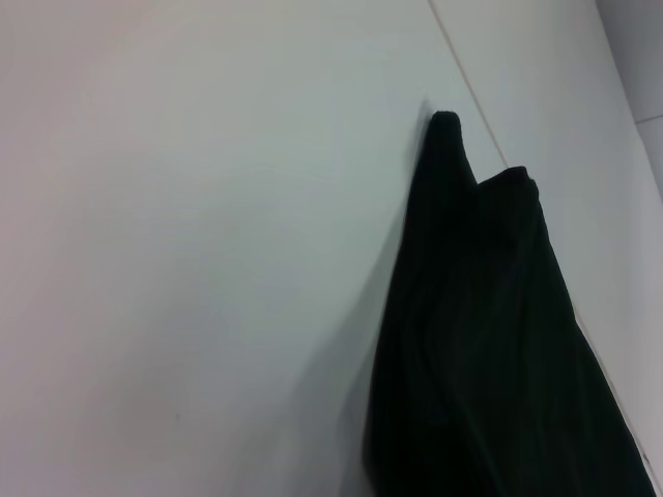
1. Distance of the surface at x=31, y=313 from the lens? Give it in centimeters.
11.5 cm
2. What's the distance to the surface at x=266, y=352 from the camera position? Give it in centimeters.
16.6 cm
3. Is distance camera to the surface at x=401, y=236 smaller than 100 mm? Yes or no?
no
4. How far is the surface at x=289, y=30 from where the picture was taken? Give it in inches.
8.1 in
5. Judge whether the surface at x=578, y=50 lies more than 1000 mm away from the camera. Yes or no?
no
